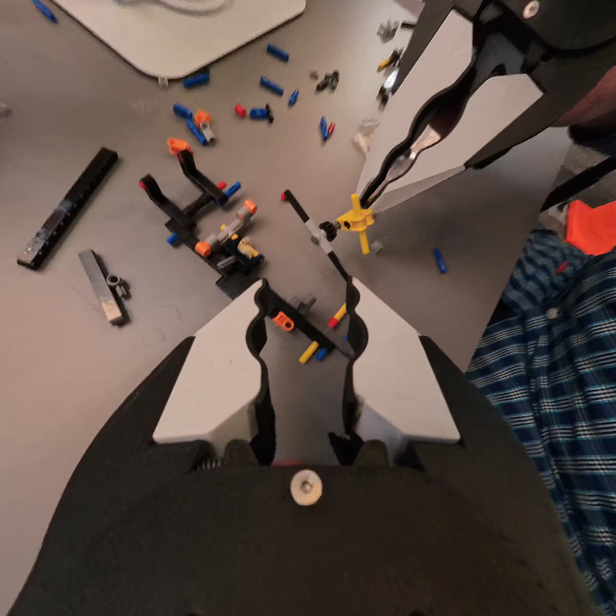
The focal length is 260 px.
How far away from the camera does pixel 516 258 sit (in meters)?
0.264

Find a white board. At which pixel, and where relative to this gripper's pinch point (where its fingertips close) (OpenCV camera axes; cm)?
(186, 33), offset (-11.6, -24.6, 9.5)

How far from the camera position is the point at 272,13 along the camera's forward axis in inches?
11.06

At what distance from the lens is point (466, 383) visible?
7.5 centimetres

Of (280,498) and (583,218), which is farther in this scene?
(583,218)

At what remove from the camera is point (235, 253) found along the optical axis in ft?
0.593

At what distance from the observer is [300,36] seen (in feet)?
0.939

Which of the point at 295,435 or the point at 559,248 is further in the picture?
the point at 559,248

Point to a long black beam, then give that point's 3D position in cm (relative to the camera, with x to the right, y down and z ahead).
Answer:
[66,206], at (-16.3, -6.9, 17.5)

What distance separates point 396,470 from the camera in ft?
0.169

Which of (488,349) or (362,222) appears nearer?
(362,222)

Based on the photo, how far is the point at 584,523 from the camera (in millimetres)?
174

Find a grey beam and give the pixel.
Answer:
[100,286]

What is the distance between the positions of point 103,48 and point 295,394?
33.6cm

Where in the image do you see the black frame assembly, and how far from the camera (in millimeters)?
[186, 216], 190 millimeters

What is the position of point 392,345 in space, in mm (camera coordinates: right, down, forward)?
(29, 13, 89)

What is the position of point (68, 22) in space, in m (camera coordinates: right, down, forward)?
(-0.208, -0.248, 0.225)

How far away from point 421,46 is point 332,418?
227 mm

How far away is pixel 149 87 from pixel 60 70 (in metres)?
0.066

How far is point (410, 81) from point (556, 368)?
0.238 metres

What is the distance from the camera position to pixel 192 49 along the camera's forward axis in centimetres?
24.3
